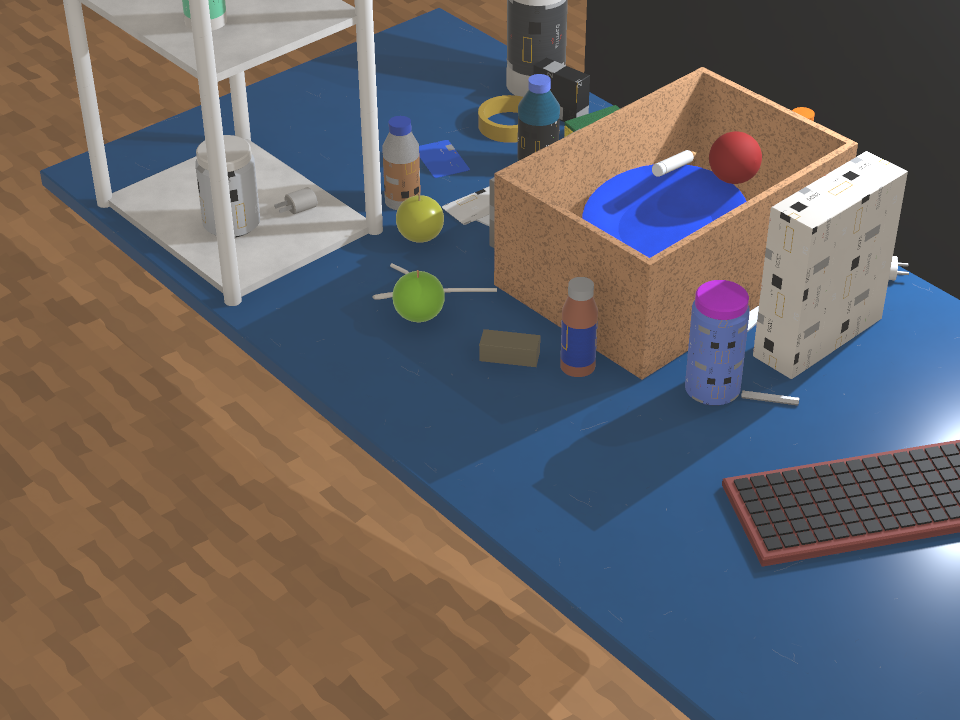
distance from the jar at pixel [238, 186] to pixel [275, 345]	0.8 feet
viewer distance to pixel [275, 345]	7.2 feet
pixel [590, 272] depth (from camera)	6.9 feet
the box at pixel [828, 263] distance from lens	6.7 feet
